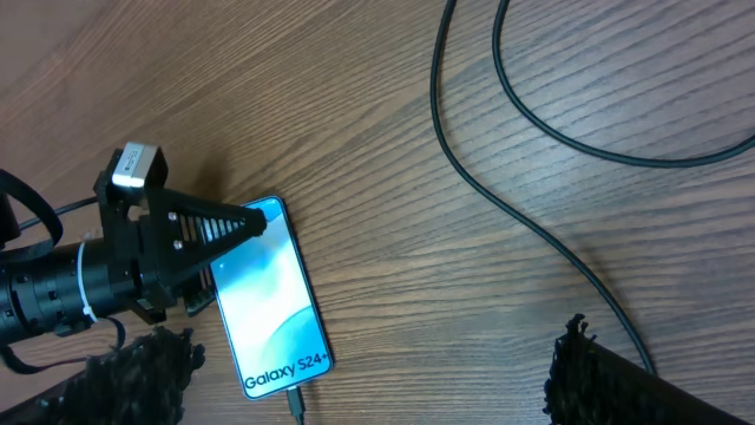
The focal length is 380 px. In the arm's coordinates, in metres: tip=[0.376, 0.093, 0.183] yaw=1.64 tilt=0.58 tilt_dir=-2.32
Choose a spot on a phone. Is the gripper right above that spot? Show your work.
Phone: pixel (266, 301)
Going straight down, the gripper lands at: (488, 256)
Error right in the picture ≈ -0.186 m
Error up in the picture ≈ -0.048 m
Picture right, in the arm's axes = (cos(yaw), sin(yaw)) = (cos(1.64), sin(1.64)) = (-0.069, 0.998)
Picture up, in the arm's axes = (-sin(yaw), cos(yaw)) = (-0.998, -0.069)
Move = error right * picture right + error up * picture up = -0.186 * (-0.069, 0.998) + (-0.048) * (-0.998, -0.069) = (0.061, -0.182) m
Goal = tip + move = (0.376, 0.093) + (0.061, -0.182) = (0.437, -0.089) m
Distance to move = sqrt(0.061^2 + (-0.182)^2) = 0.192 m
Lined up (within 0.02 m)? 0.192 >= 0.02, so no
